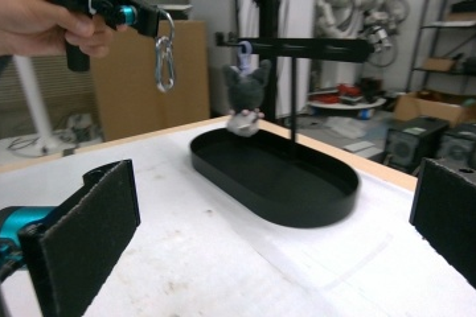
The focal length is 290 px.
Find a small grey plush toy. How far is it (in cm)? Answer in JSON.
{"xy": [246, 83], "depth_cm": 47.6}
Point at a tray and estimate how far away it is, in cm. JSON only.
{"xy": [295, 185], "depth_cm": 41.2}
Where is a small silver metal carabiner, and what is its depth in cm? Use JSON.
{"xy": [164, 42], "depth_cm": 27.4}
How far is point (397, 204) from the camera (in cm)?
36.7
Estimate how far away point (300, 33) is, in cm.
209.8
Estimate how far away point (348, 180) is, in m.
0.40
